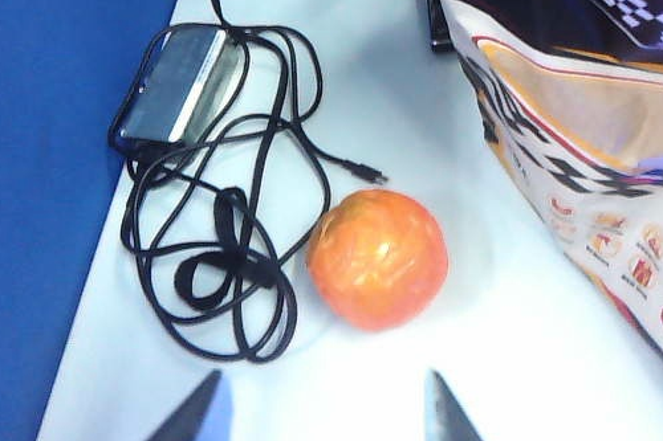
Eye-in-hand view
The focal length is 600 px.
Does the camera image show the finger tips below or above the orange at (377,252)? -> Below.
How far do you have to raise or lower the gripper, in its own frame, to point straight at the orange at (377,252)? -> Down by 11.2 centimetres.
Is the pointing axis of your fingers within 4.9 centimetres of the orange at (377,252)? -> No.
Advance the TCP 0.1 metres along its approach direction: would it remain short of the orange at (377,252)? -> Yes.
